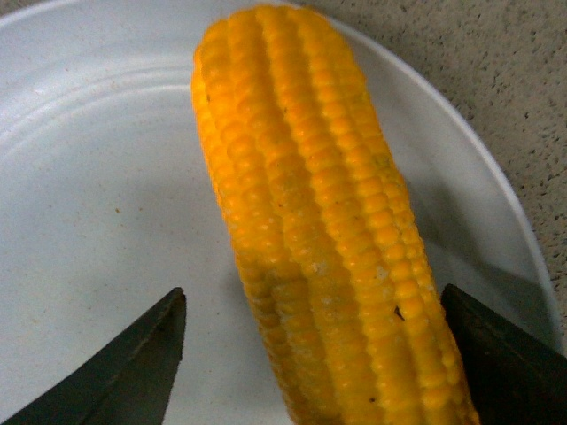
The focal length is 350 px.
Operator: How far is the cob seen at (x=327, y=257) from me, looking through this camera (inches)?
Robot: about 3.0 in
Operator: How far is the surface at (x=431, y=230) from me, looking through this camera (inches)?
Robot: about 4.5 in
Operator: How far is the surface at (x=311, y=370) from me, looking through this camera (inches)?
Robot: about 3.0 in
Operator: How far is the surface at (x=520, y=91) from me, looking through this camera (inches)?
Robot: about 5.4 in
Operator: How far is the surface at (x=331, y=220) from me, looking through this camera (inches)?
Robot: about 3.0 in
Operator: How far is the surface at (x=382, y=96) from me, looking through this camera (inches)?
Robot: about 4.2 in
